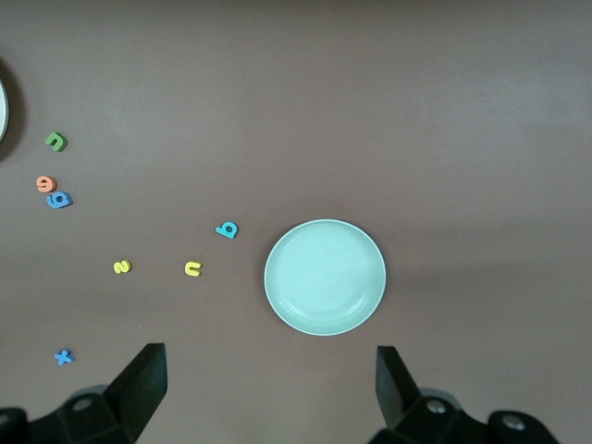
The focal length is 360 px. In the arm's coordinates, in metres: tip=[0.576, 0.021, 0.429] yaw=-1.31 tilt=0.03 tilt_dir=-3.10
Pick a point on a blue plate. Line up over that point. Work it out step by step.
Blue plate: at (326, 270)
Going straight down, the gripper lands at: (290, 221)
Error right in the image ≈ 0.058 m
Error up in the image ≈ -0.084 m
Image right, in the arm's axes = (cos(yaw), sin(yaw)) = (cos(-1.31), sin(-1.31)) = (0.258, -0.966)
Image up, in the arm's axes = (-sin(yaw), cos(yaw)) = (0.966, 0.258)
Move = error right × image right + error up × image up = 0.058 × (0.258, -0.966) + (-0.084) × (0.966, 0.258) = (-0.066, -0.078) m
New position = tip + move = (0.576, 0.021) + (-0.066, -0.078) = (0.510, -0.057) m
Length of the move = √((-0.066)² + (-0.078)²) = 0.102 m
Already lined up (within 0.02 m)? 0.102 ≥ 0.02, so no
